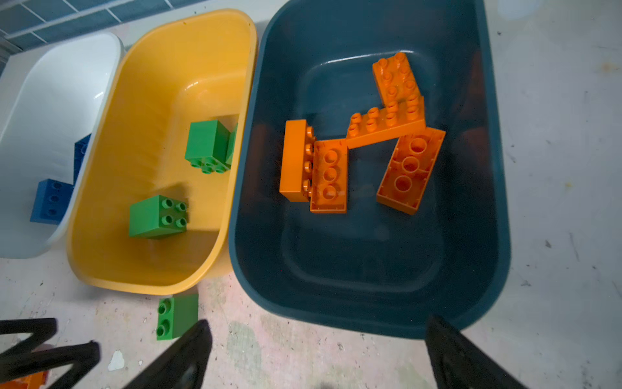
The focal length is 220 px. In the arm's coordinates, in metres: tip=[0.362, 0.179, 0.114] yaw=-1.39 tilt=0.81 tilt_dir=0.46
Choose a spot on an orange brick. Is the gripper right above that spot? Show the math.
Orange brick: pixel (418, 147)
Going straight down, the gripper lands at: (329, 316)
Error right in the image ≈ 0.067 m
Error up in the image ≈ 0.113 m
Image right, in the arm's axes = (cos(yaw), sin(yaw)) = (cos(-1.39), sin(-1.39)) = (0.180, -0.984)
Image up, in the arm's axes = (-sin(yaw), cos(yaw)) = (0.984, 0.180)
Move = error right * image right + error up * image up = 0.067 * (0.180, -0.984) + 0.113 * (0.984, 0.180) = (0.123, -0.046) m
Target = tip + move = (0.362, 0.179) + (0.123, -0.046) = (0.485, 0.133) m
Distance to move = sqrt(0.123^2 + (-0.046)^2) = 0.131 m
Lined up (within 0.02 m)? 0.131 >= 0.02, so no
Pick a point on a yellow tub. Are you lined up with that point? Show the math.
Yellow tub: pixel (184, 73)
Going straight down, the gripper lands at: (329, 316)
Error right in the image ≈ -0.181 m
Error up in the image ≈ 0.245 m
Image right, in the arm's axes = (cos(yaw), sin(yaw)) = (cos(-1.39), sin(-1.39)) = (0.180, -0.984)
Image up, in the arm's axes = (-sin(yaw), cos(yaw)) = (0.984, 0.180)
Move = error right * image right + error up * image up = -0.181 * (0.180, -0.984) + 0.245 * (0.984, 0.180) = (0.208, 0.222) m
Target = tip + move = (0.362, 0.179) + (0.208, 0.222) = (0.570, 0.401) m
Distance to move = sqrt(0.208^2 + 0.222^2) = 0.304 m
Lined up (within 0.02 m)? 0.304 >= 0.02, so no
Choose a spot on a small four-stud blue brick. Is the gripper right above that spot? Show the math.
Small four-stud blue brick: pixel (57, 191)
Going straight down, the gripper lands at: (329, 316)
Error right in the image ≈ -0.346 m
Error up in the image ≈ 0.118 m
Image right, in the arm's axes = (cos(yaw), sin(yaw)) = (cos(-1.39), sin(-1.39)) = (0.180, -0.984)
Image up, in the arm's axes = (-sin(yaw), cos(yaw)) = (0.984, 0.180)
Move = error right * image right + error up * image up = -0.346 * (0.180, -0.984) + 0.118 * (0.984, 0.180) = (0.054, 0.362) m
Target = tip + move = (0.362, 0.179) + (0.054, 0.362) = (0.416, 0.541) m
Distance to move = sqrt(0.054^2 + 0.362^2) = 0.366 m
Lined up (within 0.02 m)? 0.366 >= 0.02, so no
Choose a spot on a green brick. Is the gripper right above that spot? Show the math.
Green brick: pixel (158, 216)
Going straight down, the gripper lands at: (329, 316)
Error right in the image ≈ -0.172 m
Error up in the image ≈ 0.073 m
Image right, in the arm's axes = (cos(yaw), sin(yaw)) = (cos(-1.39), sin(-1.39)) = (0.180, -0.984)
Image up, in the arm's axes = (-sin(yaw), cos(yaw)) = (0.984, 0.180)
Move = error right * image right + error up * image up = -0.172 * (0.180, -0.984) + 0.073 * (0.984, 0.180) = (0.041, 0.182) m
Target = tip + move = (0.362, 0.179) + (0.041, 0.182) = (0.403, 0.361) m
Distance to move = sqrt(0.041^2 + 0.182^2) = 0.187 m
Lined up (within 0.02 m)? 0.187 >= 0.02, so no
